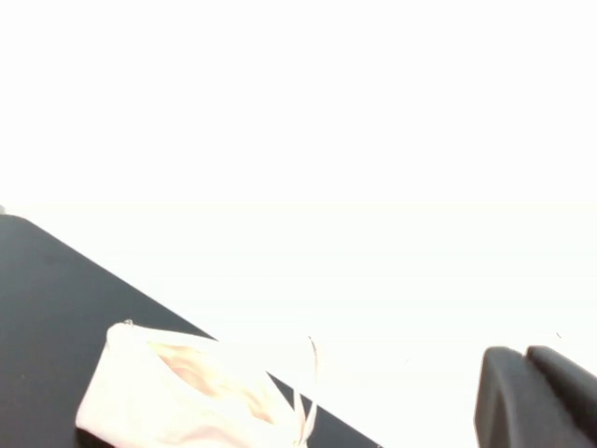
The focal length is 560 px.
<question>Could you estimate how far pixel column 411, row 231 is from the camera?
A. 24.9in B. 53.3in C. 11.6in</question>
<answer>A. 24.9in</answer>
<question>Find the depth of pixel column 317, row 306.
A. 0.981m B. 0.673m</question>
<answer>B. 0.673m</answer>
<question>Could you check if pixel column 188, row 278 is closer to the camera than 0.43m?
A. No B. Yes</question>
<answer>A. No</answer>
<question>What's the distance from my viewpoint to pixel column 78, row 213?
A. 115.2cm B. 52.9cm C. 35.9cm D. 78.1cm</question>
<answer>D. 78.1cm</answer>
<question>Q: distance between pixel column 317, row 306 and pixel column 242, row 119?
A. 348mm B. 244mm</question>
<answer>B. 244mm</answer>
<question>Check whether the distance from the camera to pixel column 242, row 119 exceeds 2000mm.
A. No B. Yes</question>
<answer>A. No</answer>
